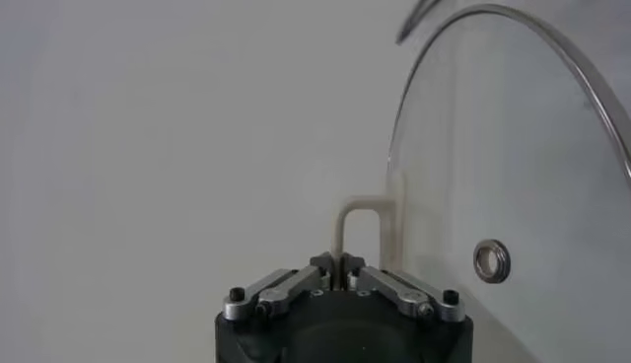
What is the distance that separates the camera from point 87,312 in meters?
0.48

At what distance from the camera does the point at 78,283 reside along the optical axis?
485 mm

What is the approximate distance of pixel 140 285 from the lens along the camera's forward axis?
1.568ft

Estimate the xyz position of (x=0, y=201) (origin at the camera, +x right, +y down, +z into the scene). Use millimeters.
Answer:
(-487, 29, 494)

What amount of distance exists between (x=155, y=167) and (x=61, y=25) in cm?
26.1

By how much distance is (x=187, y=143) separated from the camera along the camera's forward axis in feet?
1.52

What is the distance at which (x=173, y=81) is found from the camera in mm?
466

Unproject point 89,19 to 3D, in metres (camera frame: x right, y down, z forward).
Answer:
(-0.343, -0.246, 0.483)

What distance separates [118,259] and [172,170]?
0.16 m

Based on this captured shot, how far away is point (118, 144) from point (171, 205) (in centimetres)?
12.2

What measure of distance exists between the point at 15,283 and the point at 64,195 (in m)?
0.15

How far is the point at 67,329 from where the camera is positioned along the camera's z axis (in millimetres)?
488

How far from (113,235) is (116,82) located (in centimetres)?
22.7

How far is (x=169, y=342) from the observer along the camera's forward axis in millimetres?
479

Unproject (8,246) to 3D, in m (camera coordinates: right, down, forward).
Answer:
(-0.472, 0.096, 0.491)

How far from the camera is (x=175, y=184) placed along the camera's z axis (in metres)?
0.47

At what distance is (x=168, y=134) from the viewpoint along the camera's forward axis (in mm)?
468

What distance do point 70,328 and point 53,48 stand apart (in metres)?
0.43
